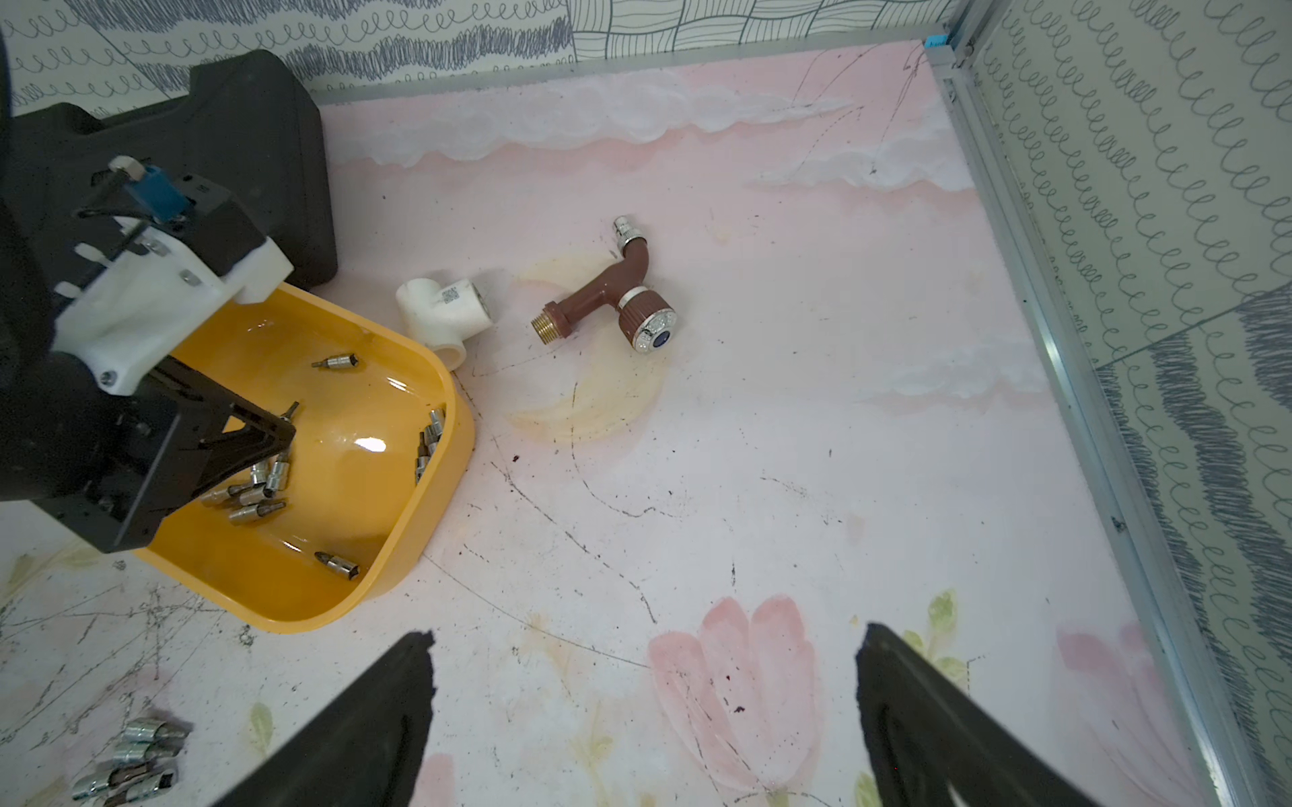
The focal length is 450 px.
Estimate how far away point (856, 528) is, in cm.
30.3
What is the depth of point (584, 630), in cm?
29.1
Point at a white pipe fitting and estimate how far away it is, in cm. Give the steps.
Location: (440, 314)
Edge pixels: (406, 281), (472, 335)
Span in the image = √((472 − 406)² + (335 − 281)²) = 85 px
True span ≈ 6.1 cm
Distance from the camera = focal length × true span ÷ span in the image = 450 × 6.1 ÷ 85 = 32.3 cm
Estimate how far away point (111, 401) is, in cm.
18.8
